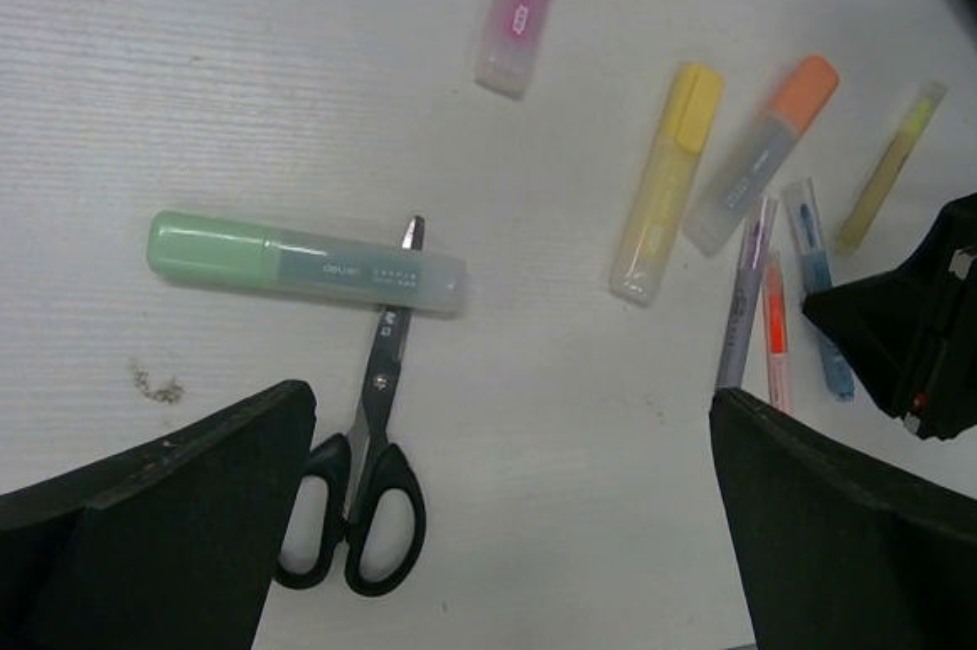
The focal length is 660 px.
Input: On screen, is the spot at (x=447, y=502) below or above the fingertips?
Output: below
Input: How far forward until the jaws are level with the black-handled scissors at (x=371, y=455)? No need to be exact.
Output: roughly 5 centimeters
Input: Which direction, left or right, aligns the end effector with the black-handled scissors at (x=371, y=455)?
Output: left
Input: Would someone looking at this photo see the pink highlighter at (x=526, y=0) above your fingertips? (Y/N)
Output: Y
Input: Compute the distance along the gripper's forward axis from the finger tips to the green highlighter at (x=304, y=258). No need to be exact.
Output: roughly 9 centimeters
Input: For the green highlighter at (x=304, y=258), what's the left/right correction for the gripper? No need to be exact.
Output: 8 centimeters to the left
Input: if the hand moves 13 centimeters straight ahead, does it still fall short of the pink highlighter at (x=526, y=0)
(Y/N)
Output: Y
